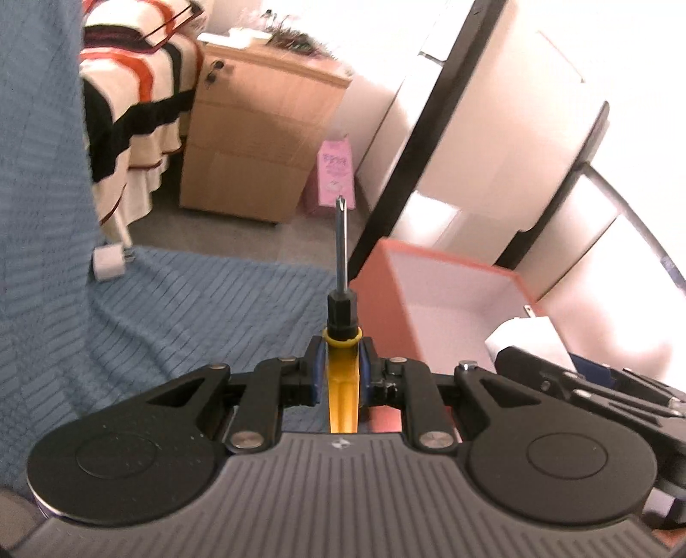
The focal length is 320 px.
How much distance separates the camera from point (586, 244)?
44.4 cm

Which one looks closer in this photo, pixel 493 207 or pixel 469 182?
pixel 469 182

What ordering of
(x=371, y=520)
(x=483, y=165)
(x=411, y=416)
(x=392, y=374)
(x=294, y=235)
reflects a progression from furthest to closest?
(x=294, y=235) > (x=483, y=165) > (x=392, y=374) > (x=411, y=416) > (x=371, y=520)

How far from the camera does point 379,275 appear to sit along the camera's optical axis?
0.41m

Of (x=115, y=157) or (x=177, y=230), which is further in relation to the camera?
(x=177, y=230)

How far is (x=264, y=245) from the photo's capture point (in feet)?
3.55

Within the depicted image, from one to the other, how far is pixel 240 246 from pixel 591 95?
3.396ft

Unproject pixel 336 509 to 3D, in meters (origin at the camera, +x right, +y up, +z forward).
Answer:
(-0.001, -0.039, 0.042)

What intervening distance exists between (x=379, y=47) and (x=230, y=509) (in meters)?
1.41

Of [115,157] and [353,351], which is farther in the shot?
[115,157]

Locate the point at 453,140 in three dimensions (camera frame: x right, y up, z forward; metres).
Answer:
(0.133, 0.156, 0.357)

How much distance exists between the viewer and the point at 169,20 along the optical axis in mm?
588

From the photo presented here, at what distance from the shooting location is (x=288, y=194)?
41.23 inches

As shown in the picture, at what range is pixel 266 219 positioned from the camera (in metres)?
1.11

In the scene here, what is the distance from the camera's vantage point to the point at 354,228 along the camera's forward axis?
1.37 m

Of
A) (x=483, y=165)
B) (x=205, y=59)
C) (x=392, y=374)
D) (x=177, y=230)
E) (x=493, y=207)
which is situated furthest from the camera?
(x=177, y=230)

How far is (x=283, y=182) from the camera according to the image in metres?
1.00

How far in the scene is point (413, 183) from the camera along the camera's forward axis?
38.7 centimetres

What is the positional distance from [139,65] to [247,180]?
1.762 ft

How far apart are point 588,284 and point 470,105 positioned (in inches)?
14.35

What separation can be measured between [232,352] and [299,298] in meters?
0.13

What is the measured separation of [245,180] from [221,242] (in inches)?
8.55

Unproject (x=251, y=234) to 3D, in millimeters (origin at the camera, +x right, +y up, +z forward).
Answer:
(-323, 117, 1089)
